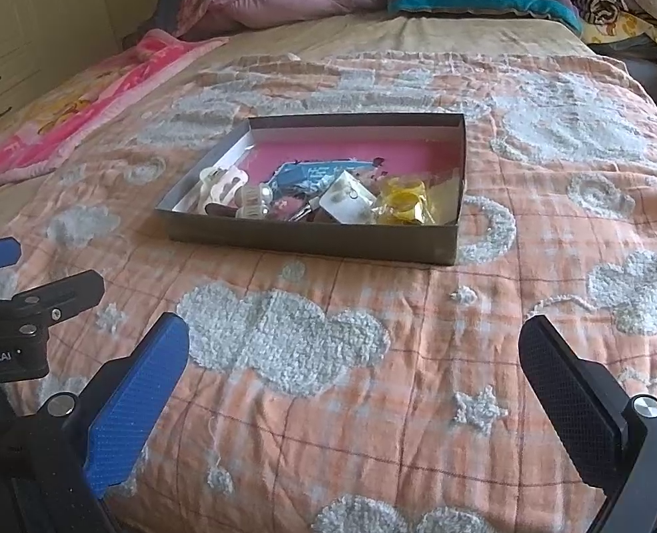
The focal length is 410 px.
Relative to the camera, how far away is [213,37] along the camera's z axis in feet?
4.376

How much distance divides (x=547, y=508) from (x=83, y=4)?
3277 millimetres

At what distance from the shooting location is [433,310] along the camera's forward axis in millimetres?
302

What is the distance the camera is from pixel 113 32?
240.7cm

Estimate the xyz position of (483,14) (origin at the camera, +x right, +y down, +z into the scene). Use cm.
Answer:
(49.0, -78.6, 104.5)

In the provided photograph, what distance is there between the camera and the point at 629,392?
21.4 cm

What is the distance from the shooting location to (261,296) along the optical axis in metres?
0.344

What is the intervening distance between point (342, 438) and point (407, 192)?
213 millimetres

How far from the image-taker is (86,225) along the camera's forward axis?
0.466 meters

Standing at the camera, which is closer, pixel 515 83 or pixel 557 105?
pixel 557 105

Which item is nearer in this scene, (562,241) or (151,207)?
(562,241)

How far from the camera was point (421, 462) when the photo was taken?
226 mm

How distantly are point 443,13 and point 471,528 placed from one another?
136.8 cm

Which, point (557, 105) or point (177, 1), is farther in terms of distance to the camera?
point (177, 1)

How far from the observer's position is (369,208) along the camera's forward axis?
0.350 meters

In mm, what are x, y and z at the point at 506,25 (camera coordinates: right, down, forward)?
(502, -668, 928)

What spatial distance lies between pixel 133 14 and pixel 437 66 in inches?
105.29

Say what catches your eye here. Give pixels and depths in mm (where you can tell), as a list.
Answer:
- blue card (313, 175)
- shallow grey box (313, 238): 351 mm
